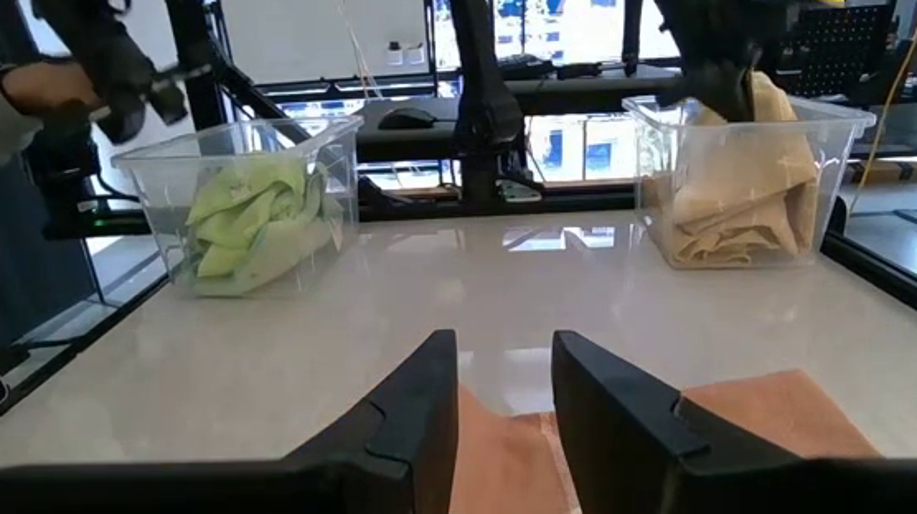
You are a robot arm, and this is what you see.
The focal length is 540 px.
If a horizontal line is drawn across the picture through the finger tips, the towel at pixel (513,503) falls below it.
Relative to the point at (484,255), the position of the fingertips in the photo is lower.
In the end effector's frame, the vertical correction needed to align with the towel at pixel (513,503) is 0.16 metres down.
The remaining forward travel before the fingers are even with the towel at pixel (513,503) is 0.12 metres.
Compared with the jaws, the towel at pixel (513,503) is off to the right.
